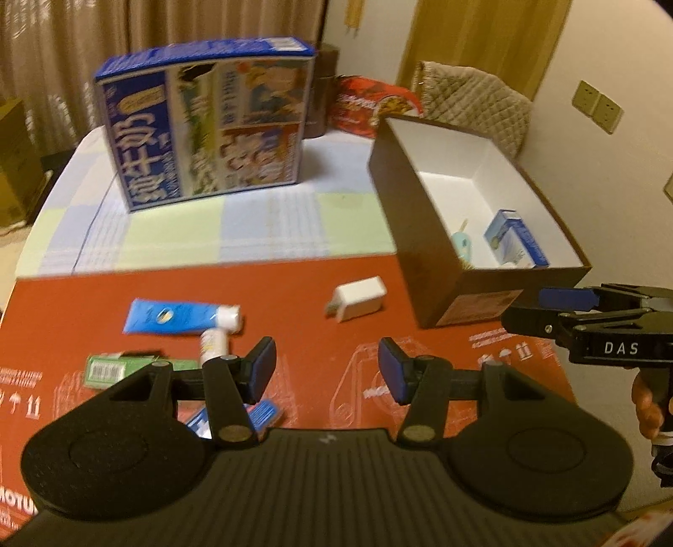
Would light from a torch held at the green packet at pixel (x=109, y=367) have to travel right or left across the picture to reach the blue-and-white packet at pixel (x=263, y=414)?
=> right
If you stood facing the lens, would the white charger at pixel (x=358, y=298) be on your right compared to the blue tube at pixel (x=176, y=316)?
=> no
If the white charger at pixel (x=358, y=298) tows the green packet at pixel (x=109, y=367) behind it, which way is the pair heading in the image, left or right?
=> right
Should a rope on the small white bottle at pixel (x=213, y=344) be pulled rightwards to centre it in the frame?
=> yes
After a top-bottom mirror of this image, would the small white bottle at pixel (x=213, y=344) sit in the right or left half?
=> left
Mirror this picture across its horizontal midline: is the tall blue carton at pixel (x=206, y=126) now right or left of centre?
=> left
